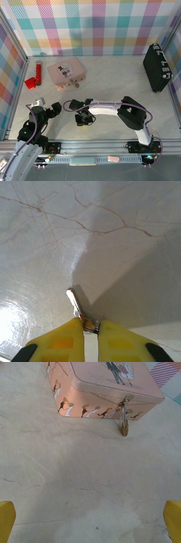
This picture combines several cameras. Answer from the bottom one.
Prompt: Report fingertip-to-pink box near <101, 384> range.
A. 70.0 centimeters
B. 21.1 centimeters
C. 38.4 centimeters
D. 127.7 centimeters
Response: B

